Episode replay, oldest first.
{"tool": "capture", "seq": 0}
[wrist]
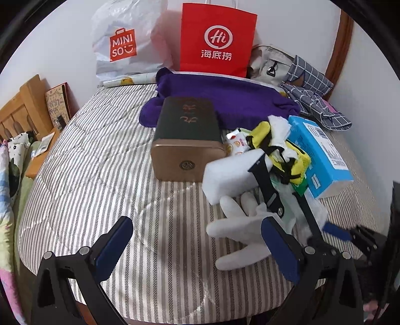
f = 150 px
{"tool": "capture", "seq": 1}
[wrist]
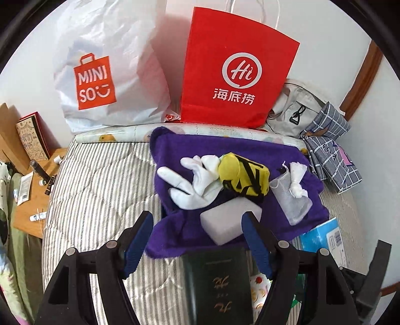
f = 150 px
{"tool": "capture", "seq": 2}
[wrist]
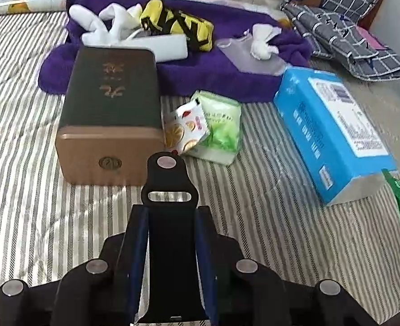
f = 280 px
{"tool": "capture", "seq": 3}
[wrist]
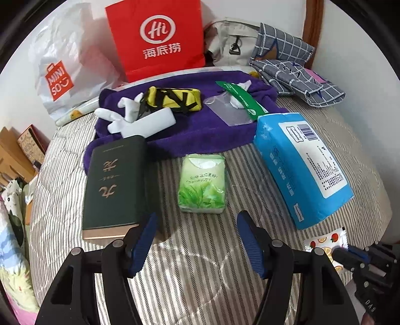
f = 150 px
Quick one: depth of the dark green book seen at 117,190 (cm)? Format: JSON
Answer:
{"value_cm": 13.5}
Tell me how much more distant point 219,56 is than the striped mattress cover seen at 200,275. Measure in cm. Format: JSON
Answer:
{"value_cm": 20.9}
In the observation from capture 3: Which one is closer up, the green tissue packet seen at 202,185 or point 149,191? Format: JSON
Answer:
{"value": "point 149,191"}
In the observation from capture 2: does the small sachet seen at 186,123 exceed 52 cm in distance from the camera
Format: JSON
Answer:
{"value": false}
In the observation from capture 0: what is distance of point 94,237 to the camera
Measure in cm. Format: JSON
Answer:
{"value_cm": 14.3}
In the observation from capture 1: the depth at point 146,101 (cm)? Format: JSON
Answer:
{"value_cm": 25.7}
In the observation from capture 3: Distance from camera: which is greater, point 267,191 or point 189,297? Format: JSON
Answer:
{"value": "point 267,191"}
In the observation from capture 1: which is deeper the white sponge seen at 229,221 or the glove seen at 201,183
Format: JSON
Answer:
{"value": "glove"}
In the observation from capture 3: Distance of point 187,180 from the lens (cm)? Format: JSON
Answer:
{"value_cm": 18.4}
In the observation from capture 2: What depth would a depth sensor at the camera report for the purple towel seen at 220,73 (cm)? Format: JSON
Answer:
{"value_cm": 29.8}
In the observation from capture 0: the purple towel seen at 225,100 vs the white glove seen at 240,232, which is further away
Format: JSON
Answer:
{"value": "purple towel"}
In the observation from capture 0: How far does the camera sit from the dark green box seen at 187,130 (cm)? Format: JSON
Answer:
{"value_cm": 16.7}
